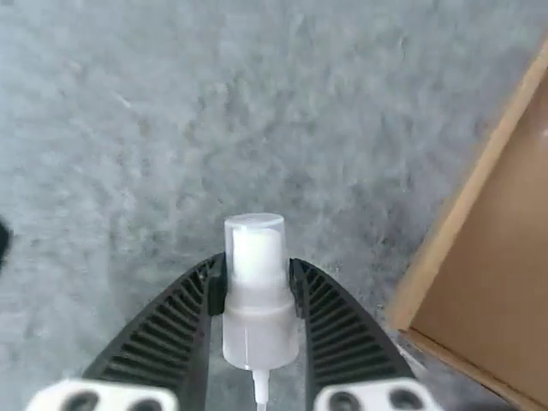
From the viewpoint of this photo, the cardboard box at <505, 283> is 19 centimetres away.
In the real scene, the cardboard box at <505, 283> and the point at <365, 29> are separated by 15 centimetres, point to point.
Seen from the camera, the point at <439, 32> lies at a depth of 21 centimetres.
Going straight from the point at <308, 90> to the point at <439, 32> covers 7 centimetres.
